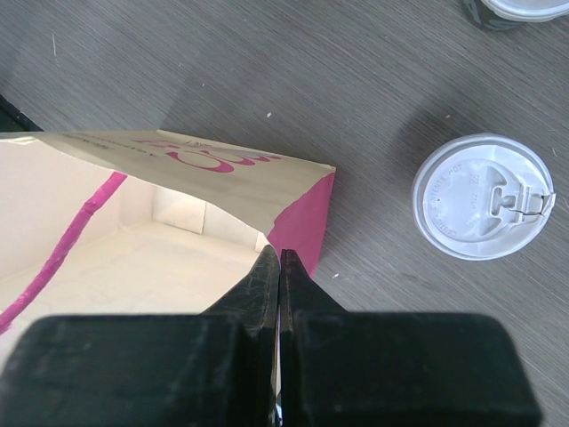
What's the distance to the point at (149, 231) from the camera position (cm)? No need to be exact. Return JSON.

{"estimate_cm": 38}

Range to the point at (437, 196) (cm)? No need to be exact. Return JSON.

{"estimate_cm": 24}

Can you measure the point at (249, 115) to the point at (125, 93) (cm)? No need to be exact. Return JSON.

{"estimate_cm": 15}

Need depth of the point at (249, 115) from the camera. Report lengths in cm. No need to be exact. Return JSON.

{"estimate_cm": 37}

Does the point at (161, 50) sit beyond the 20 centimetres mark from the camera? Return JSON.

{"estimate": true}

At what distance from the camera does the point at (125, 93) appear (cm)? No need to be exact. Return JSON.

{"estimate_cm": 40}

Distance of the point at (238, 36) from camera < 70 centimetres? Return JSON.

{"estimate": true}

